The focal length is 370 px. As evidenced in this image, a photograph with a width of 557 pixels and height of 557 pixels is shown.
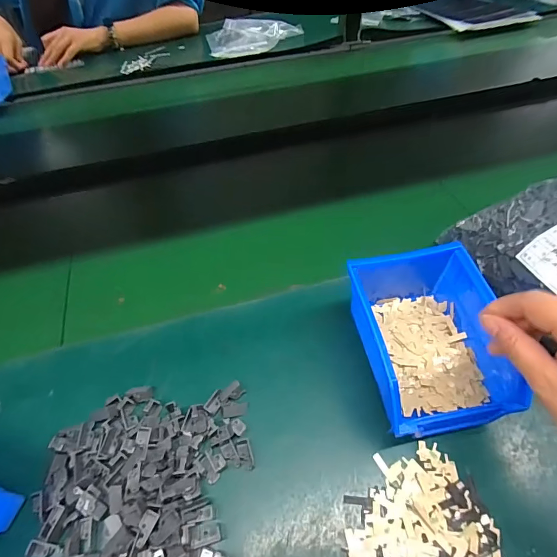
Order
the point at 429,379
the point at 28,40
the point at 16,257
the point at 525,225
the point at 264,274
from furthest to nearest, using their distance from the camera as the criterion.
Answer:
the point at 28,40 → the point at 16,257 → the point at 264,274 → the point at 525,225 → the point at 429,379

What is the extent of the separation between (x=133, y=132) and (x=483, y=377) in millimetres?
1020

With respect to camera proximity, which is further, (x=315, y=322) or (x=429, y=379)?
(x=315, y=322)

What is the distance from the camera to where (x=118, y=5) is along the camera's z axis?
93.9 centimetres

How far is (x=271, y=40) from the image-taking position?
0.853m

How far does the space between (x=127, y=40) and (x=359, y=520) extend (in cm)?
109.9

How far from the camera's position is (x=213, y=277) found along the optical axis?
522 millimetres

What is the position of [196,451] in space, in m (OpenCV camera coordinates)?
(-0.065, 0.138, 0.291)

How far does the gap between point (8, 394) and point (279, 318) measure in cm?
25.9

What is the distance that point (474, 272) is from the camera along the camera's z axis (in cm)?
31.3

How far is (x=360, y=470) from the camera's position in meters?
0.286

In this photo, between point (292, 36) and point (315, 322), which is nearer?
point (315, 322)

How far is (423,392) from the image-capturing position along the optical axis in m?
0.311

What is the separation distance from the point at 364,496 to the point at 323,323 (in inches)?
5.92

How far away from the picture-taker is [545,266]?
31.3 centimetres

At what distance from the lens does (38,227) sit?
635mm

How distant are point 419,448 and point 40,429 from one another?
318 mm

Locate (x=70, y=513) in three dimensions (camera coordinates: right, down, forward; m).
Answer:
(-0.151, 0.171, 0.266)

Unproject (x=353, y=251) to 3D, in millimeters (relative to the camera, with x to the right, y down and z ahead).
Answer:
(115, -41, 558)

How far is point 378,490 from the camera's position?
277mm

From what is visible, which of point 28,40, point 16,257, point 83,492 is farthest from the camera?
point 28,40

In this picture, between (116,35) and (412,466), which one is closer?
(412,466)

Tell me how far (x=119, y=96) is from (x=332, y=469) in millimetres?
967
